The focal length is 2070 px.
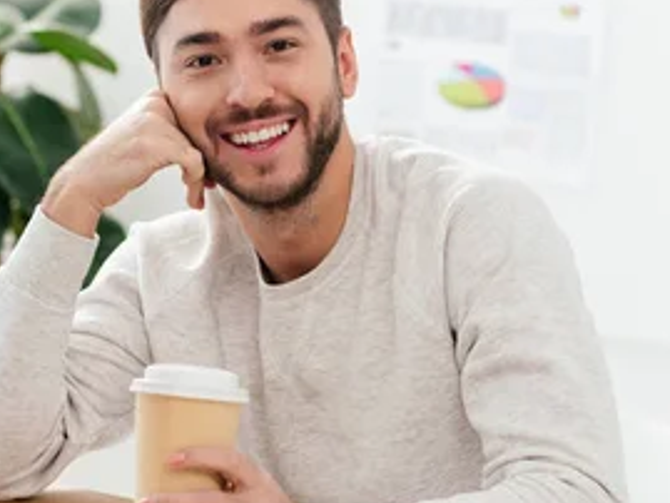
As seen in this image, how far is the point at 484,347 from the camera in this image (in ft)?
6.64

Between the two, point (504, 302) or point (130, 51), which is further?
point (130, 51)

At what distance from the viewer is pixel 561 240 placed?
213 centimetres

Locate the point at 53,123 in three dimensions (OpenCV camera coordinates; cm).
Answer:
(-52, -24, 381)

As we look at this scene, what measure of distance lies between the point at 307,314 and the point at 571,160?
1401 millimetres

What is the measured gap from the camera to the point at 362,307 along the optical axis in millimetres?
2173

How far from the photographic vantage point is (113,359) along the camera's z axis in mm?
2250

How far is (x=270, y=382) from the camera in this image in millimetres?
2204

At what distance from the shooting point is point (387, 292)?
7.13 ft

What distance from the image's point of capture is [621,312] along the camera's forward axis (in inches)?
137

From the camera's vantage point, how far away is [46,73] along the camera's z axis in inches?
169

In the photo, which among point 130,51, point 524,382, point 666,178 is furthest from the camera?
point 130,51

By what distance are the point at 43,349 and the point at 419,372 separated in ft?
1.27

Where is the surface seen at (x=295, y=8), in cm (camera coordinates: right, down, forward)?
(-4, -26, 222)

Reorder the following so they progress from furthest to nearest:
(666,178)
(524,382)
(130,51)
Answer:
(130,51)
(666,178)
(524,382)

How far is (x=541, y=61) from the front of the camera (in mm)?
3527

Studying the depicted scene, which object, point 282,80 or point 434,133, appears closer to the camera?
point 282,80

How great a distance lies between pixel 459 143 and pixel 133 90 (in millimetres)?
804

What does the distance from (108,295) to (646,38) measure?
1.42m

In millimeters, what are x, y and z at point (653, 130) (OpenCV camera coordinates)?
(516, -196, 3421)

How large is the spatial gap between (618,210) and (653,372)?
276 millimetres

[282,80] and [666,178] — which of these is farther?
[666,178]

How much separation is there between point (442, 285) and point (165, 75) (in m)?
0.39
